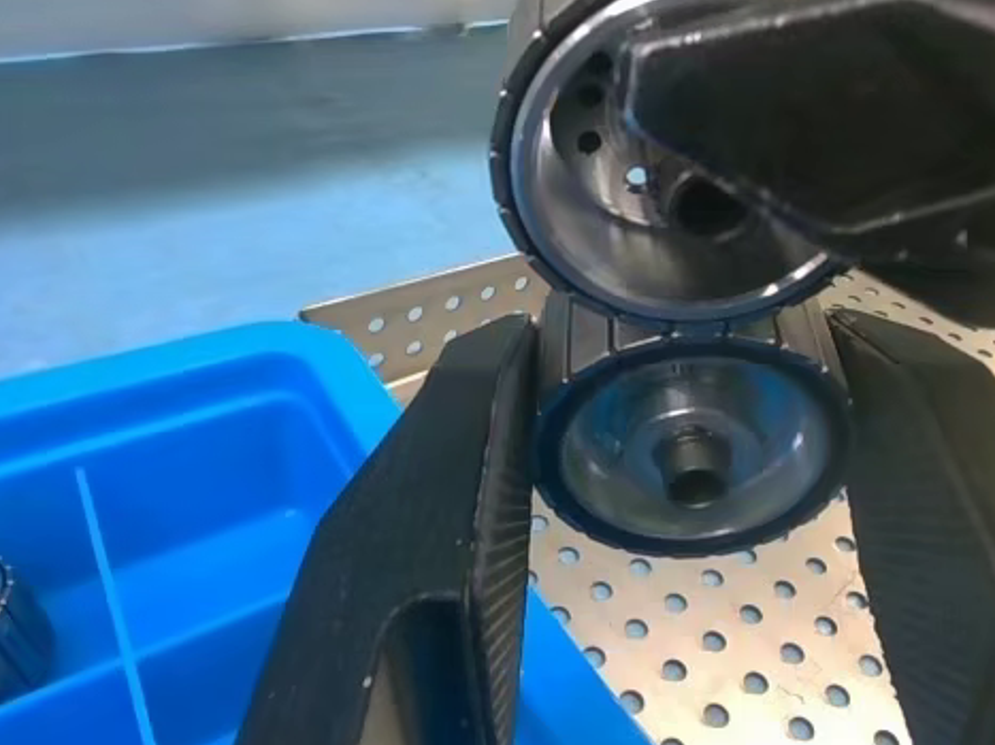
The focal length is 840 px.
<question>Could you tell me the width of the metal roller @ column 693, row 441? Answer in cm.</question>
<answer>3.1 centimeters</answer>
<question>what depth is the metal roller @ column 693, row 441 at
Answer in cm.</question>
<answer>8.4 centimeters</answer>
